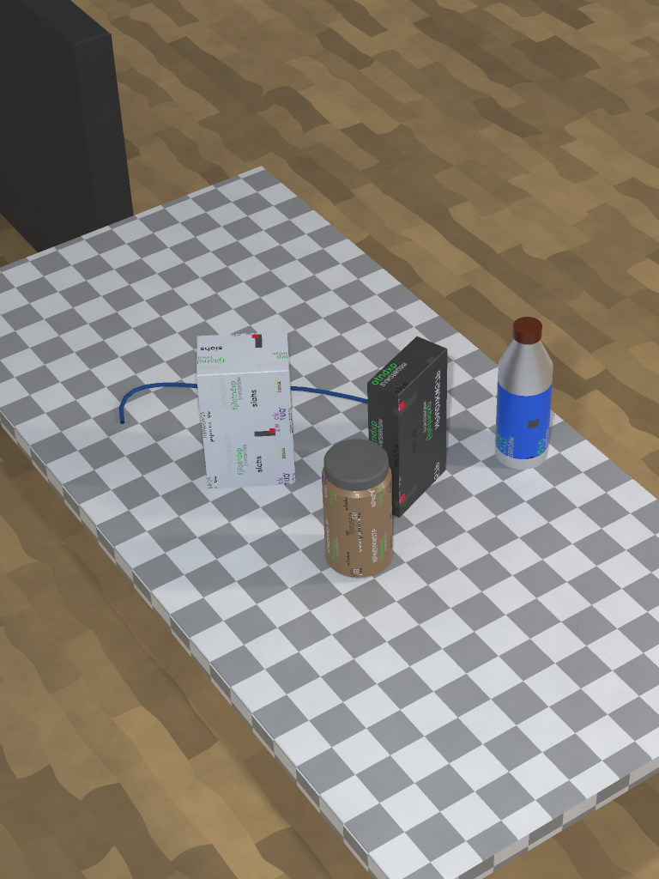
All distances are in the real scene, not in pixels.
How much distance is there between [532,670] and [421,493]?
26.8cm

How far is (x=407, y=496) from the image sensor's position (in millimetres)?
1934

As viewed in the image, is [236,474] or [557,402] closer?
[236,474]

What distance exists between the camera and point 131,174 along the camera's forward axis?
141.16 inches

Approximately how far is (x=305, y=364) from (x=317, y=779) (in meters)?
0.60

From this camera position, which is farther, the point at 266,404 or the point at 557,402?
the point at 557,402

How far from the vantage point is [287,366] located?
1.88 metres

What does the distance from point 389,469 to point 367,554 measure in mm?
93

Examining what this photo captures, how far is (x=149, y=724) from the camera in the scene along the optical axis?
2.56m

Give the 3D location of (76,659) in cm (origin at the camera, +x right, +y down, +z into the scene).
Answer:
(-36.4, 31.7, 264.9)

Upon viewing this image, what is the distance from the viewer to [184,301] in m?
2.23

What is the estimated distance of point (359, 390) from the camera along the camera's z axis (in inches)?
82.57

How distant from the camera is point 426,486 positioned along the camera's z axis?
1.97 m

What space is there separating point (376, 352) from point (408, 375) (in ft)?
0.99

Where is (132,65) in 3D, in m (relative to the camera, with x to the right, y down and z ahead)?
(-0.418, -0.793, 3.897)

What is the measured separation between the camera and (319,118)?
3.72 m
